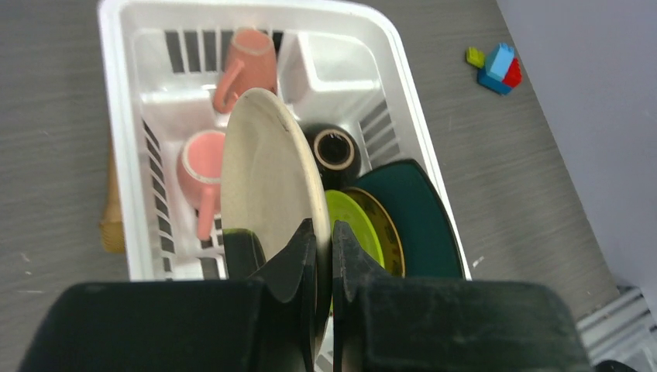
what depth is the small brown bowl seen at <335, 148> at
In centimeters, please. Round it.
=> I'd say 43 cm.
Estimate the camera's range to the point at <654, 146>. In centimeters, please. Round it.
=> Roughly 56 cm from the viewpoint.
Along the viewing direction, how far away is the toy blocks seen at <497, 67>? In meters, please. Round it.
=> Roughly 0.60 m from the viewpoint.
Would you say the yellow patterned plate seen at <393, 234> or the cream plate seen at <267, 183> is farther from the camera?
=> The yellow patterned plate sits farther back.
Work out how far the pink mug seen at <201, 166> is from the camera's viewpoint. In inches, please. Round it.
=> Approximately 13 in.
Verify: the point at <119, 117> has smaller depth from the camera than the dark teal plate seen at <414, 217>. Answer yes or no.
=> yes
